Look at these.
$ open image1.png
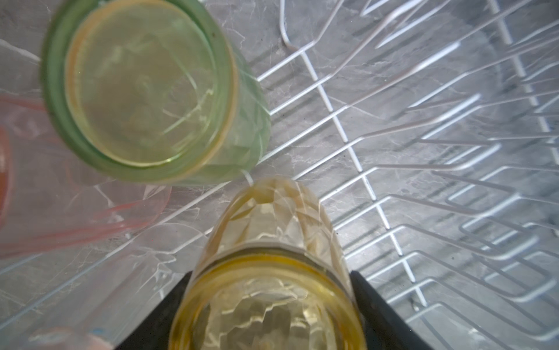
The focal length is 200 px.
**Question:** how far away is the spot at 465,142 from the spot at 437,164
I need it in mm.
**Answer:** 30 mm

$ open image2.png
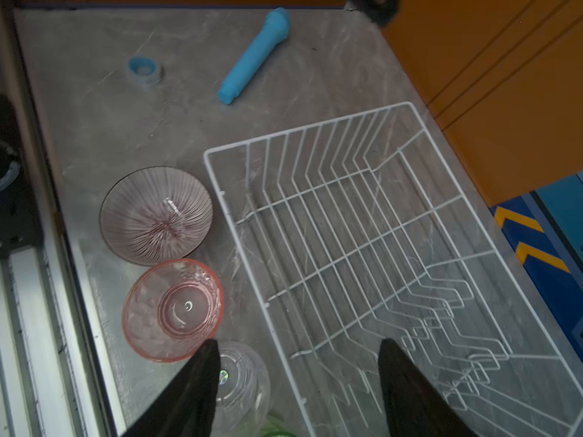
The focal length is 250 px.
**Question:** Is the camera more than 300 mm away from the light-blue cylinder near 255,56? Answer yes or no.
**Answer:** yes

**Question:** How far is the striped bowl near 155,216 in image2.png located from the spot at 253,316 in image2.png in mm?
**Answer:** 183 mm

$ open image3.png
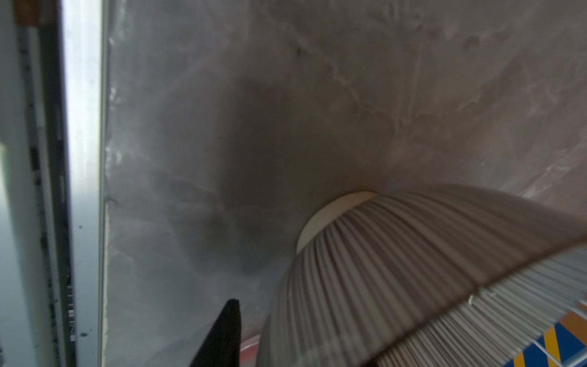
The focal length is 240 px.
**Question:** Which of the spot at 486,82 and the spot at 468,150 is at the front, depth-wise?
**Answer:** the spot at 486,82

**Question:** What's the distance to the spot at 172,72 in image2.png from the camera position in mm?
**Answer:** 418 mm

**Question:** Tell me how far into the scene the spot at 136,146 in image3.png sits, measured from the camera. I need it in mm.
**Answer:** 68 mm

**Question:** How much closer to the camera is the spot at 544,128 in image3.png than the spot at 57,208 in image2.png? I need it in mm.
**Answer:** 192 mm

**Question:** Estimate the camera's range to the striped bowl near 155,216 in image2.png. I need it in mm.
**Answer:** 342 mm

